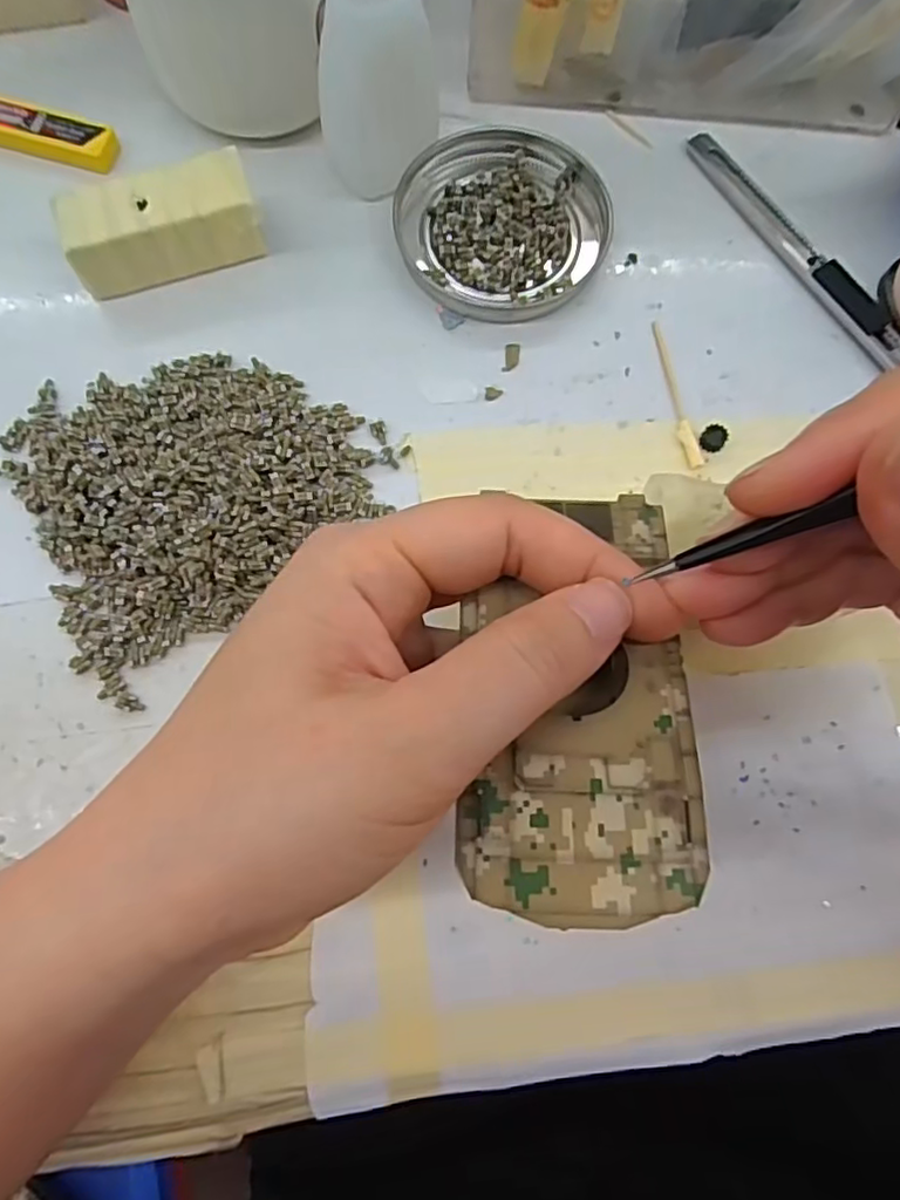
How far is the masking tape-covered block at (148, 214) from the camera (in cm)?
24.6
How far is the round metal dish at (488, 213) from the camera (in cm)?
26.4
